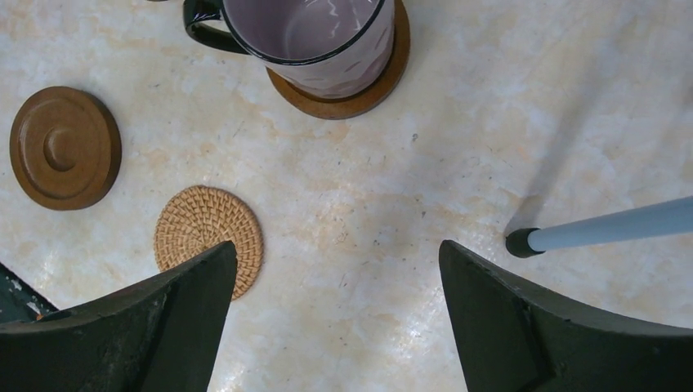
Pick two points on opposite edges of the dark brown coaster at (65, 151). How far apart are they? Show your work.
Actual size ≈ 10.7 cm
Edges: (65, 86), (65, 209)
Size in the image = 209 − 86 = 123 px
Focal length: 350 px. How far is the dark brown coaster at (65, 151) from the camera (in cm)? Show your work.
Distance from the camera = focal length × actual size / size in the image = 350 × 10.7 / 123 = 30.4 cm
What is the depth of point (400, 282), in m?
0.265
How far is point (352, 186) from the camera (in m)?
0.269
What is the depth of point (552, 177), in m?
0.242
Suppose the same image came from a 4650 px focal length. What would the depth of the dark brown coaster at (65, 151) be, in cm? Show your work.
Distance from the camera = focal length × actual size / size in the image = 4650 × 10.7 / 123 = 404.5 cm
